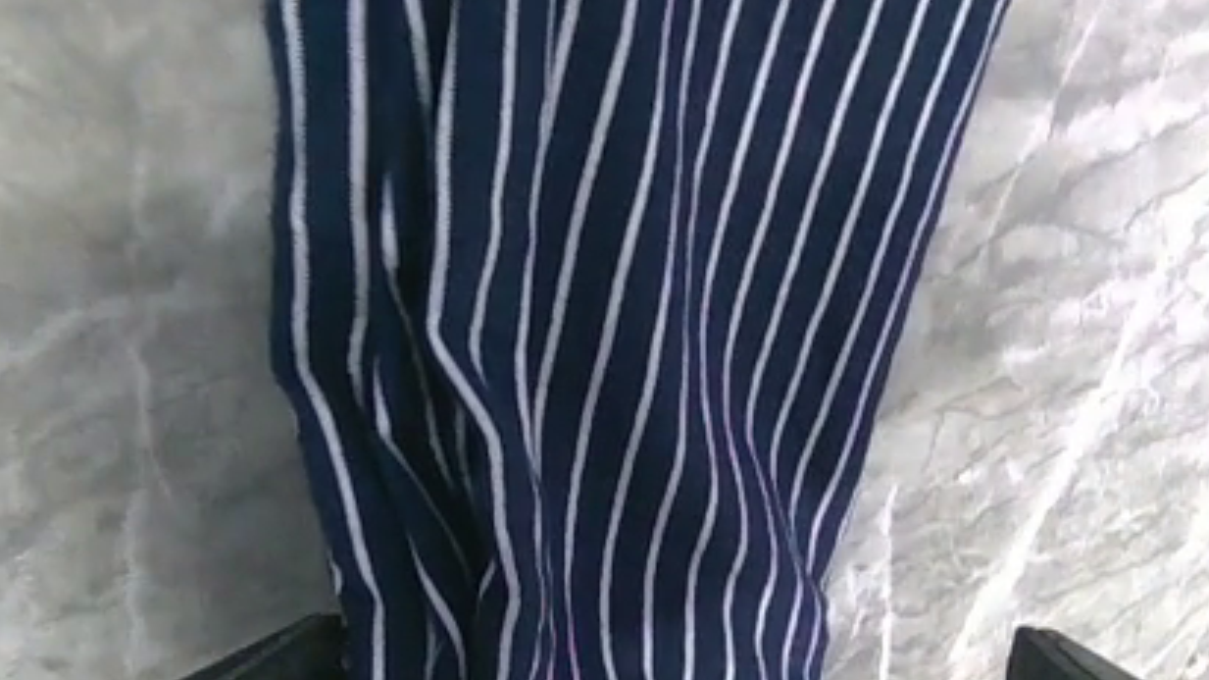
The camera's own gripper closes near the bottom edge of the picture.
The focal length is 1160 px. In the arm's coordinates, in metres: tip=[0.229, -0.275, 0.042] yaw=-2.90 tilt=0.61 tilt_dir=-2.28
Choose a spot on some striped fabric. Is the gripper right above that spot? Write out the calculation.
Striped fabric: pixel (628, 60)
Spot straight below the gripper: (639, 598)
Error right in the image ≈ 0.003 m
Error up in the image ≈ 0.069 m
Image right, in the arm's axes = (cos(yaw), sin(yaw)) = (cos(-2.90), sin(-2.90)) = (-0.971, -0.239)
Image up, in the arm's axes = (-sin(yaw), cos(yaw)) = (0.239, -0.971)
Move = error right · image right + error up · image up = 0.003 · (-0.971, -0.239) + 0.069 · (0.239, -0.971) = (0.014, -0.068) m
New position = tip + move = (0.229, -0.275) + (0.014, -0.068) = (0.243, -0.343) m
Distance to move = √(0.014² + (-0.068)²) = 0.069 m
Lined up (within 0.02 m)? 0.069 ≥ 0.02, so no
